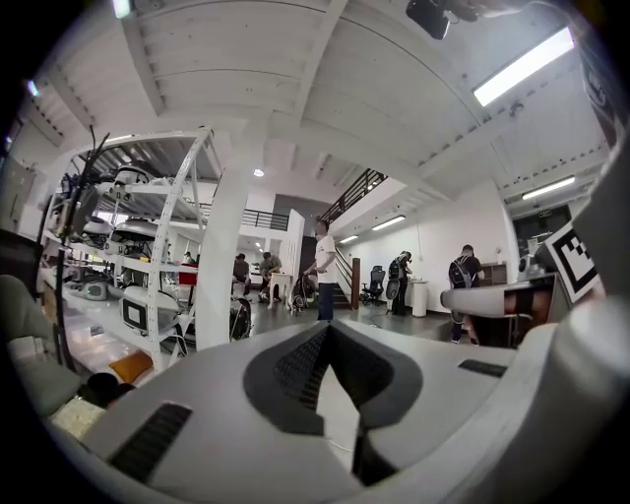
Can you tell me whether the spot at (255, 167) or the spot at (422, 175) is closer to the camera?
spot at (255, 167)
In the actual world, the spot at (286, 139) is how far from the spot at (255, 167)? [feet] Just the number.
1.9
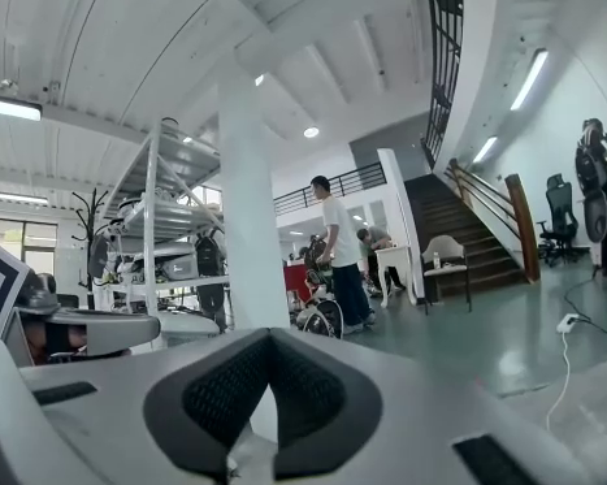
Can you tell me whether the spot at (290, 142) or the spot at (420, 351) is closer to the camera?
spot at (420, 351)
In the actual world, the spot at (420, 351) is how far from the spot at (419, 85)? [feet] Just the number.
21.8
